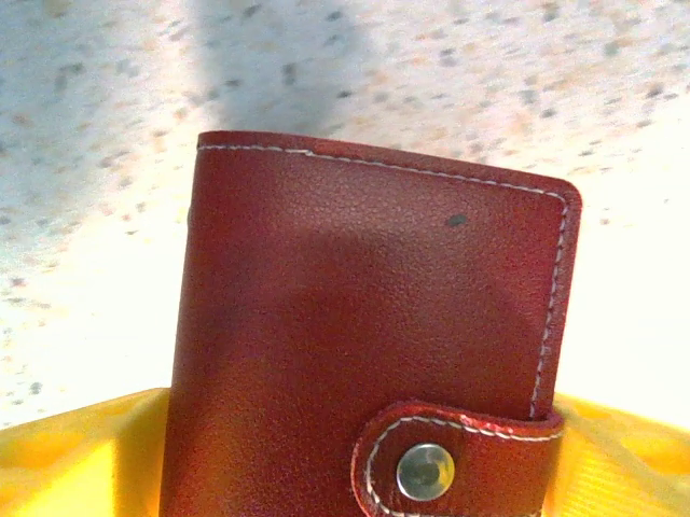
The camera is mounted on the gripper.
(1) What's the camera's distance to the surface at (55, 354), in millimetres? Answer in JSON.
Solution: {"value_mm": 107}
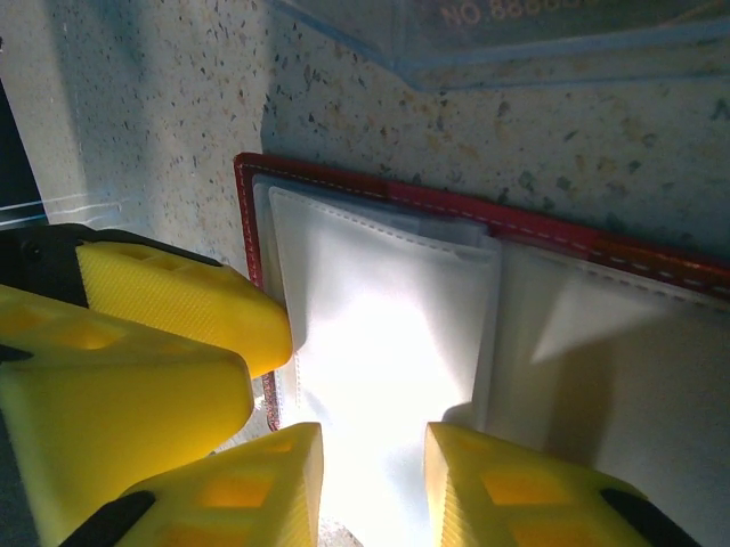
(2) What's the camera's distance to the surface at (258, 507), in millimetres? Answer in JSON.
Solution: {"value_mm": 60}
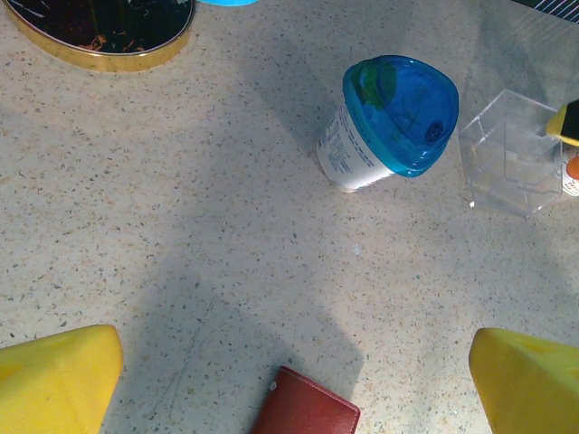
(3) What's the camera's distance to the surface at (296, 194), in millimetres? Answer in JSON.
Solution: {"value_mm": 330}
